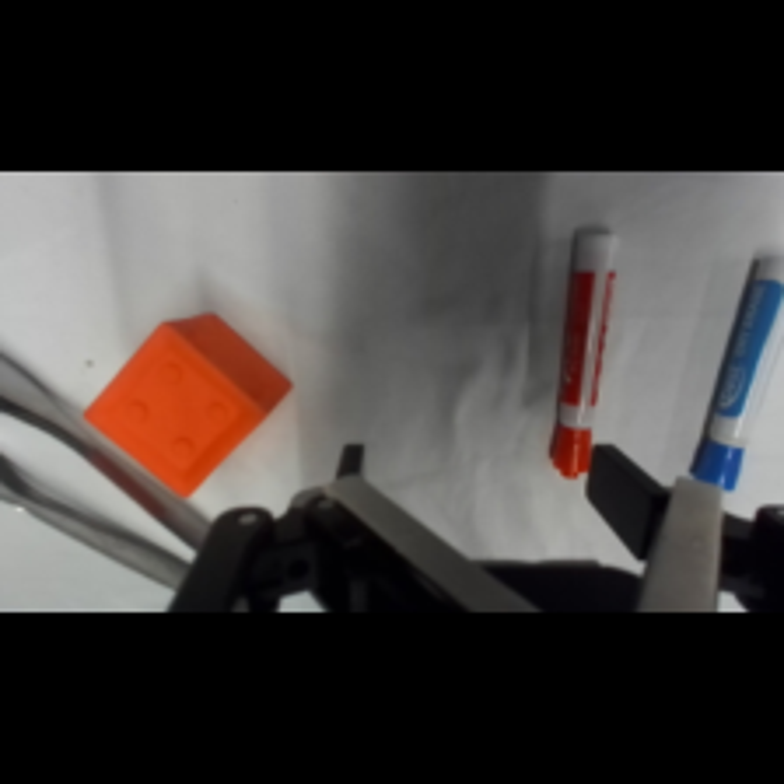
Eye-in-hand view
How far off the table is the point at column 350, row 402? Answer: 0.0 cm
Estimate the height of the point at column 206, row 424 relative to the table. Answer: 5.0 cm
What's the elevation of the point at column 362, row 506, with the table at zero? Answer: 13.8 cm
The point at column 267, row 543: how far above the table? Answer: 13.9 cm
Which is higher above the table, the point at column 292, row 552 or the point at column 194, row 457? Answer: the point at column 292, row 552
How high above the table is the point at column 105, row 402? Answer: 5.1 cm
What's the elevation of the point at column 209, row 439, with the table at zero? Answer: 5.0 cm
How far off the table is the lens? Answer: 22.7 cm
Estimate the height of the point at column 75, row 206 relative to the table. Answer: 0.0 cm
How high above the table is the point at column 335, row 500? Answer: 13.2 cm
